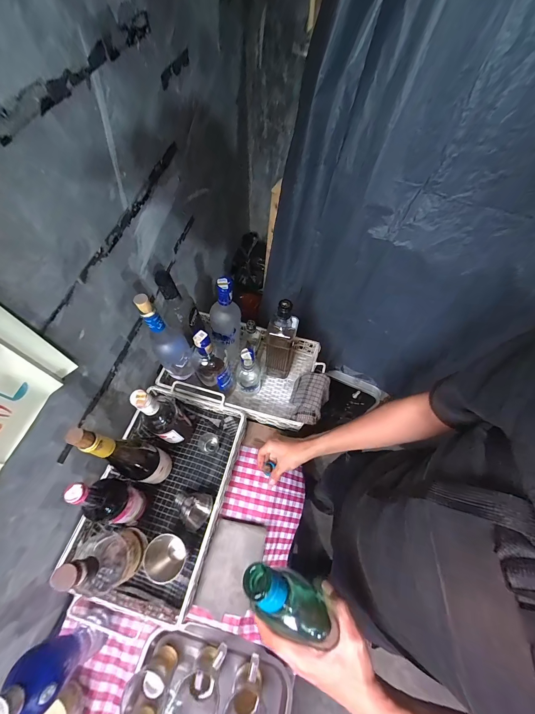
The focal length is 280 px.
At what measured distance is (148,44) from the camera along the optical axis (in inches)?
16.98

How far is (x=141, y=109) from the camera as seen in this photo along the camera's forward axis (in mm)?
459

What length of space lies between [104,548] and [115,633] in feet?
0.583

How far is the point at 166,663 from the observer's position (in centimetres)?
52.5

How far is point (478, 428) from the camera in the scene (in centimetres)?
27.9

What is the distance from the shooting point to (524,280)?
0.509 m

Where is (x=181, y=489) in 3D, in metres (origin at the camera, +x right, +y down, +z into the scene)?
(-0.202, 0.309, 0.654)

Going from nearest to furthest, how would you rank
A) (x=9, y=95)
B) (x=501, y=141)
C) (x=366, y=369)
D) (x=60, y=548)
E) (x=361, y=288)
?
1. (x=9, y=95)
2. (x=501, y=141)
3. (x=60, y=548)
4. (x=361, y=288)
5. (x=366, y=369)

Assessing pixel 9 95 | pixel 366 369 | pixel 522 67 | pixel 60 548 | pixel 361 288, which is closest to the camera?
pixel 9 95

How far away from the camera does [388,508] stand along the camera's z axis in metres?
0.352

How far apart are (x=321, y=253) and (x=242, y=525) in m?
0.647

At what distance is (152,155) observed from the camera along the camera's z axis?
516 millimetres

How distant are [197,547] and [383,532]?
432 mm

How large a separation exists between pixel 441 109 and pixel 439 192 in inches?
4.52

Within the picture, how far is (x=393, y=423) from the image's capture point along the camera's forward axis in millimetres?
489

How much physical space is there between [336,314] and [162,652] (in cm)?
85.0

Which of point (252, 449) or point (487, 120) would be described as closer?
point (487, 120)

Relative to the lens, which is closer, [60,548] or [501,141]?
[501,141]

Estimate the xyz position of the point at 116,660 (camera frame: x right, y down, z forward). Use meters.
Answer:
(-0.298, 0.599, 0.553)

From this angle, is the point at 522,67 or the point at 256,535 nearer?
the point at 522,67

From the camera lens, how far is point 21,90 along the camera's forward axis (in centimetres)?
28.9

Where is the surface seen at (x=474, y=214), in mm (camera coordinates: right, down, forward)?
(358, -247, 483)

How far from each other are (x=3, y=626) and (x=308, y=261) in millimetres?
885
